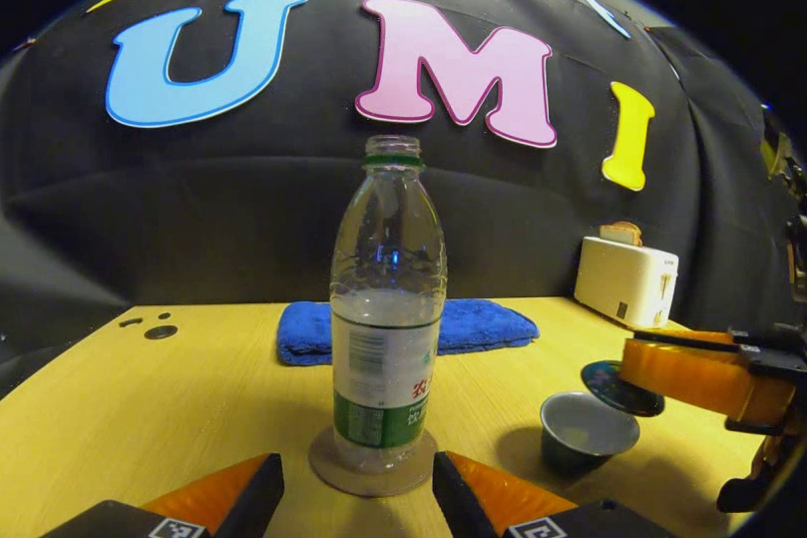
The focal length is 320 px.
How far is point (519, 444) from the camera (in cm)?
23.2
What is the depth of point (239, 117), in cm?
35.4
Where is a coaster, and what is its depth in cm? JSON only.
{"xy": [405, 477], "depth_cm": 20.1}
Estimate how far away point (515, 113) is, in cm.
38.8
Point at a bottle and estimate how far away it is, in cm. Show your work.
Position in the image: (387, 289)
Opposite edges: (331, 304), (443, 304)
Size in pixels = 443 - 331 = 112 px
Physical size ~ 5.8 cm
Distance = focal length * physical size / size in pixels = 320 * 5.8 / 112 = 16.6 cm
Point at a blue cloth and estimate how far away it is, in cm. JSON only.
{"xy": [481, 327], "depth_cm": 42.1}
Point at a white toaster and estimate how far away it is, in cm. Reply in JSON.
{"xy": [626, 274], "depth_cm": 44.1}
